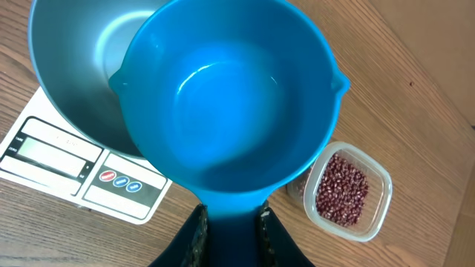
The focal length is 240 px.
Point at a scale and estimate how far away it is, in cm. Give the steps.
Position in the image: (53, 162)
Endpoints: (11, 126), (147, 220)
Apparent size = √((147 − 11)² + (220 − 126)²) = 165 px
Actual size ≈ 15.5 cm
Distance = focal length × actual size ÷ apparent size = 240 × 15.5 ÷ 165 = 22.5 cm
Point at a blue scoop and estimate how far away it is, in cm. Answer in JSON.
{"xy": [230, 84], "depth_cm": 13.2}
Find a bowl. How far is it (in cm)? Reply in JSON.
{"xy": [302, 188], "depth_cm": 32.2}
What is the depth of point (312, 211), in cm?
30.1
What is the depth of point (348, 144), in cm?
32.2
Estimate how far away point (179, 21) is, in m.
0.102
